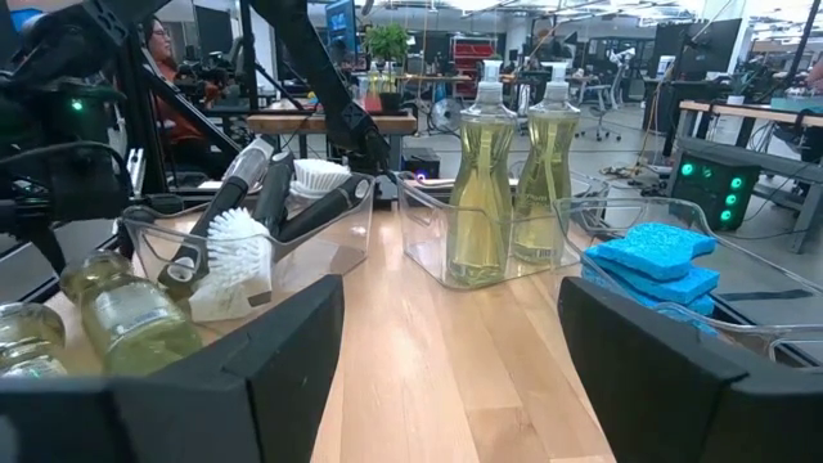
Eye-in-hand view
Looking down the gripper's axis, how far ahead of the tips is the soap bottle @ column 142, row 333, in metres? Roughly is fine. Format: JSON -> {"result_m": 0.15}
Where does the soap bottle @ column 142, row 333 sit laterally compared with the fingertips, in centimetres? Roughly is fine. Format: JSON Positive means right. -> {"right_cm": -20}
